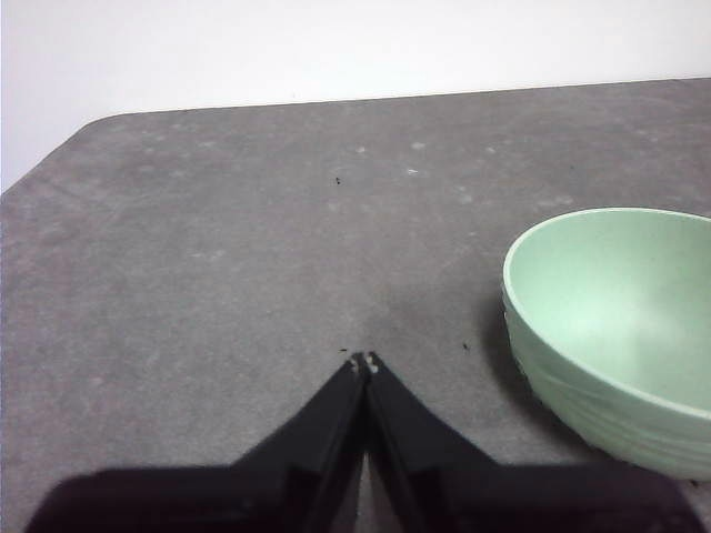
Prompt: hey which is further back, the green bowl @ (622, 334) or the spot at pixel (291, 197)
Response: spot at pixel (291, 197)

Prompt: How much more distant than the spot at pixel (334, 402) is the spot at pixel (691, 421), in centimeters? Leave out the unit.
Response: 6.7

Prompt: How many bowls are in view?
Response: There is one bowl in view.

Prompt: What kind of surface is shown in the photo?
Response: It is a flat, dark grey surface with a few pale smudges and dark specks.

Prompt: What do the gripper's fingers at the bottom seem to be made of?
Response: They seem to be made of dark plastic or rubber.

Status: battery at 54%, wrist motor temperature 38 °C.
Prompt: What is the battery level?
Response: 54%

